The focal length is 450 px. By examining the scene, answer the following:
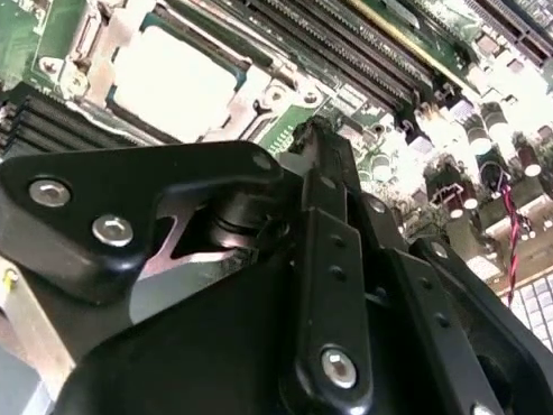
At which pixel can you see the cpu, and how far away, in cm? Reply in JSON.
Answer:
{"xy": [176, 81], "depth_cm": 17.3}

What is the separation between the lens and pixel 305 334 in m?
0.07

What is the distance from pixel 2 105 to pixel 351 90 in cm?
14.6

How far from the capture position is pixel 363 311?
0.08 meters

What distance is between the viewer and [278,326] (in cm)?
7.8

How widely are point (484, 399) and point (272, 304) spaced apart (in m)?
0.04

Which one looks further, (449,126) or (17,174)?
(449,126)

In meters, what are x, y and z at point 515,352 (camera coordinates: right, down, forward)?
(0.051, 0.031, 0.094)

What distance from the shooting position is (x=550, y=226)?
19.0 cm

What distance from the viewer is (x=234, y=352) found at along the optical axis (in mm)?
70

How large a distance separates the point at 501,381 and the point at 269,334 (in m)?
0.05

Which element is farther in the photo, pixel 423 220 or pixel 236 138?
pixel 423 220

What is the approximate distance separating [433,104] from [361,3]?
0.190 ft

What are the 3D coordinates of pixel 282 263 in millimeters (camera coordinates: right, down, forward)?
(1, 11, 92)

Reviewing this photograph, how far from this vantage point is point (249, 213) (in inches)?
4.43

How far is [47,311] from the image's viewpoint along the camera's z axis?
71 mm

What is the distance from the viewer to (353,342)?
0.07m
